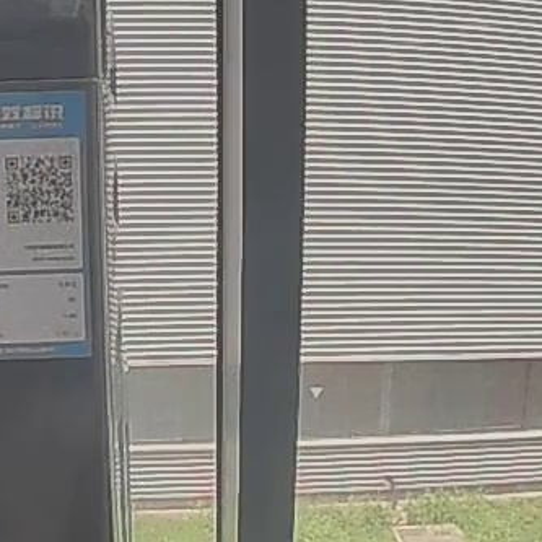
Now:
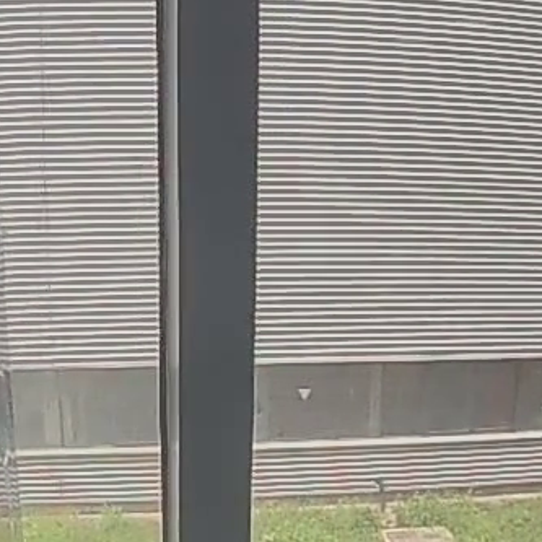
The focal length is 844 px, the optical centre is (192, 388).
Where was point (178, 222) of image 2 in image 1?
[235, 222]
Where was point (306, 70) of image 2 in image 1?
[327, 75]
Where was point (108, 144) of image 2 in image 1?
[166, 150]
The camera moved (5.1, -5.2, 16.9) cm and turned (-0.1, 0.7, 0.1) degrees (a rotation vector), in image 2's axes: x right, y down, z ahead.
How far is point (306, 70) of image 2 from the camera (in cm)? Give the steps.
Match in image 1: (327, 75)
Lens distortion: too large to triangulate
Estimated depth ≈ 79.1 cm
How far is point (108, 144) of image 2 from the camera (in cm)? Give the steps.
Match in image 1: (166, 150)
Lens distortion: too large to triangulate
Estimated depth ≈ 77.7 cm
